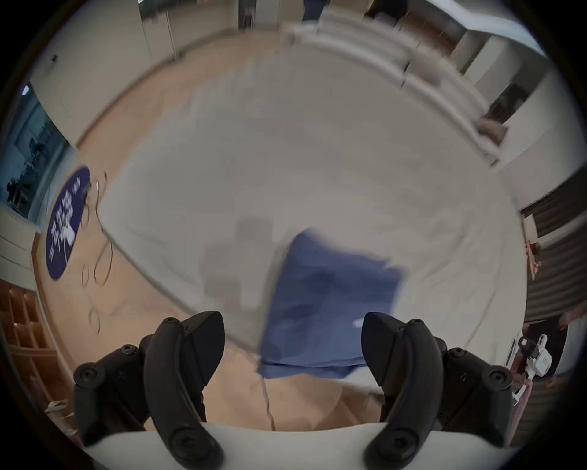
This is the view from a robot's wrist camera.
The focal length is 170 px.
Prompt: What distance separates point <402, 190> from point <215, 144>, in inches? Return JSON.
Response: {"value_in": 17}

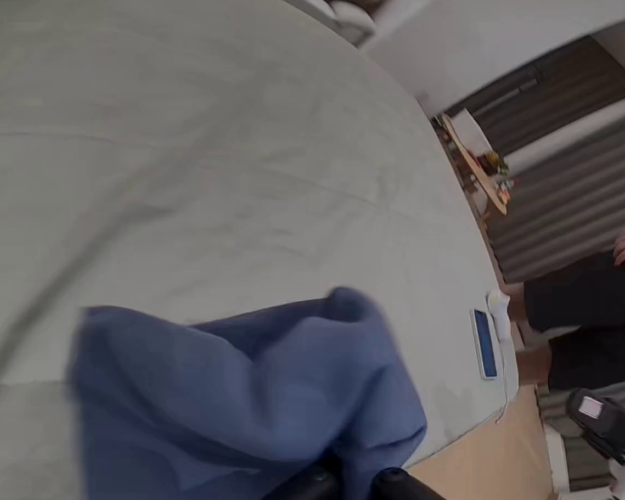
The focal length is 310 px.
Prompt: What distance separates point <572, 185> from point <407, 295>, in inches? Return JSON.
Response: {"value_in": 121}

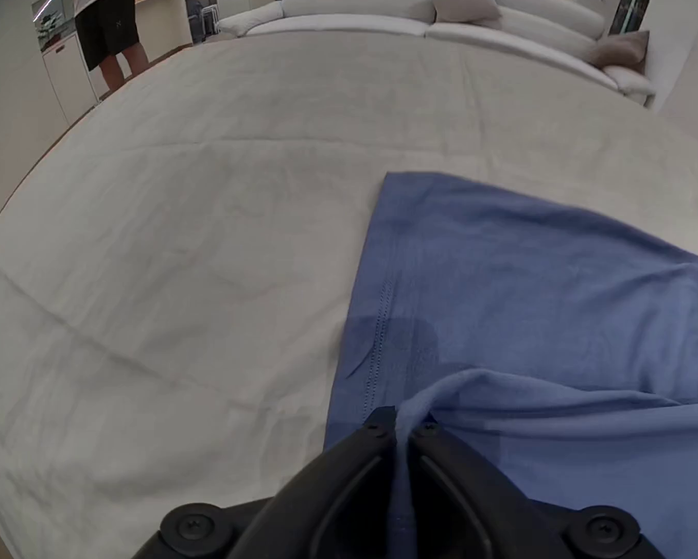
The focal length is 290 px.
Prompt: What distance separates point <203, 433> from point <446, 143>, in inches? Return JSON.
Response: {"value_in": 11}

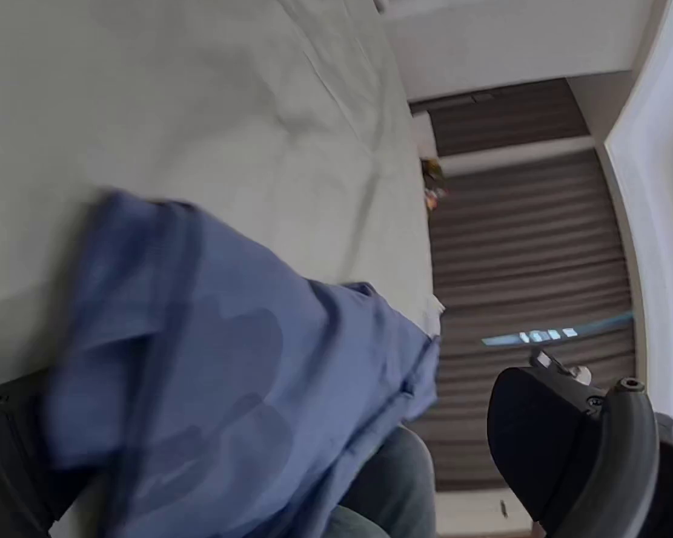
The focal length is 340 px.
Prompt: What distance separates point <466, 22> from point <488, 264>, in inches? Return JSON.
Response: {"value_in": 89}

